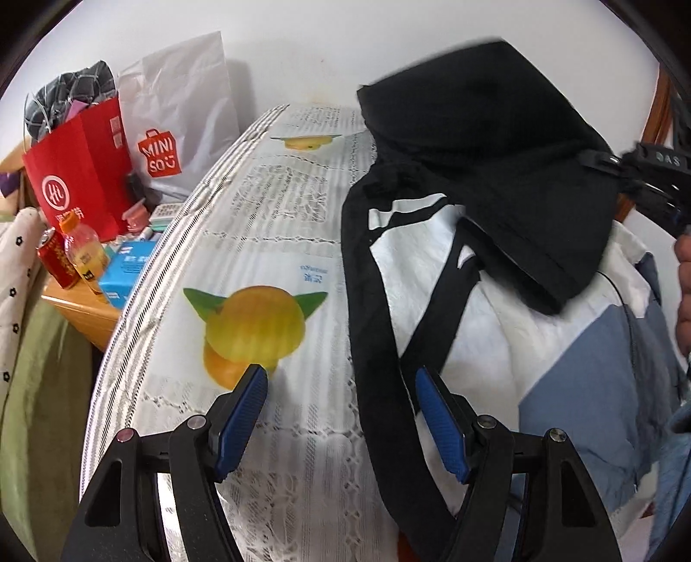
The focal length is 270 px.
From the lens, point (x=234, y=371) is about 12.0 cm away.
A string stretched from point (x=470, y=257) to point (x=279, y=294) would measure 12.1 cm.
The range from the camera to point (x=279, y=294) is 15.0 cm.
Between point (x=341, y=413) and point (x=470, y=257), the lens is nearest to point (x=341, y=413).
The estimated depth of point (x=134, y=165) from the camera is 34.7 cm.
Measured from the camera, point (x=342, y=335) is 14.1 cm away.
